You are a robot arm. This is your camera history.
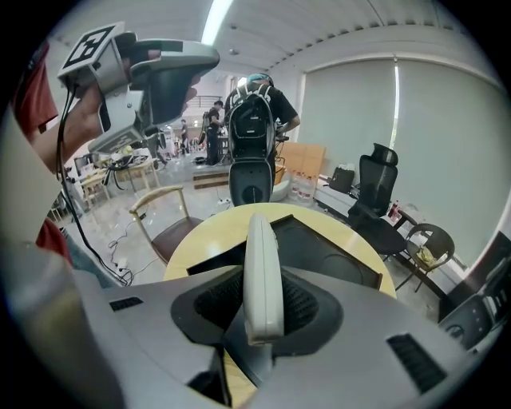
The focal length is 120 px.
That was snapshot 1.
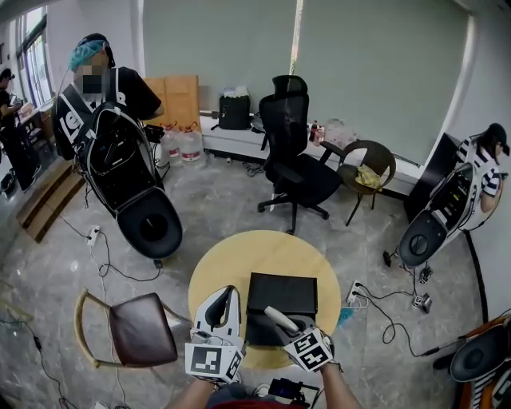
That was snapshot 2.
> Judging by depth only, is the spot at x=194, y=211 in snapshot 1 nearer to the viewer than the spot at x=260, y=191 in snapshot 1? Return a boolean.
False
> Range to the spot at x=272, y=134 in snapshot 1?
About 0.76 m.
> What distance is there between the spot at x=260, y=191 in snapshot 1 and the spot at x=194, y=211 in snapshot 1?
About 1.35 m.
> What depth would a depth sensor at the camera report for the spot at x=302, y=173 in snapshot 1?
About 2.21 m.
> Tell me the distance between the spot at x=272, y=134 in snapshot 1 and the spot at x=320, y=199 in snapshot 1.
About 1.84 m.
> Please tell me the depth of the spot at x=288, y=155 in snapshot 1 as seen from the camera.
About 2.48 m.
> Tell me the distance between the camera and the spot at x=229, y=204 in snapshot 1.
About 2.04 m.
